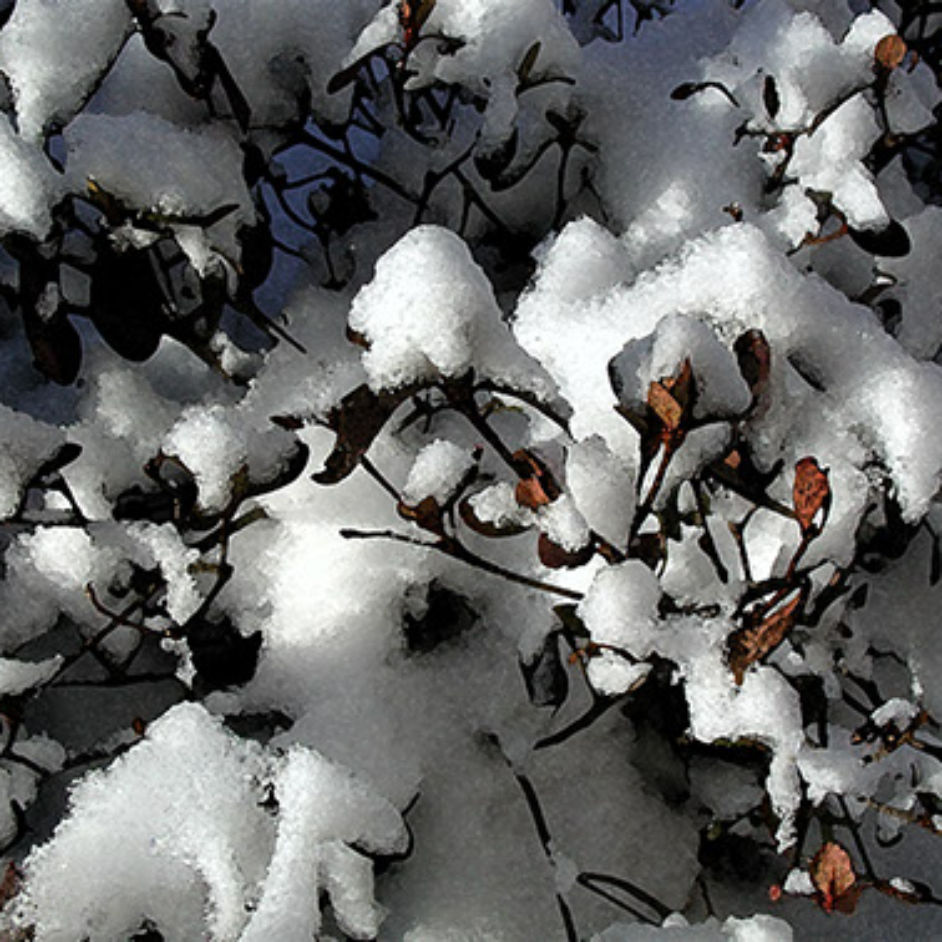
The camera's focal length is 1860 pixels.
What's the minimum gripper opening that fits around the dried leaf located at (360, 427)?
1.7 cm
What's your best estimate of how long the dried leaf located at (360, 427) is?
Options: 9.6 cm | 4.5 cm | 20.3 cm | 2.1 cm
4.5 cm
Depth reading at the dried leaf located at (360, 427)?
Options: 61.6 cm | 36.5 cm | 12.9 cm | 21.7 cm
61.6 cm
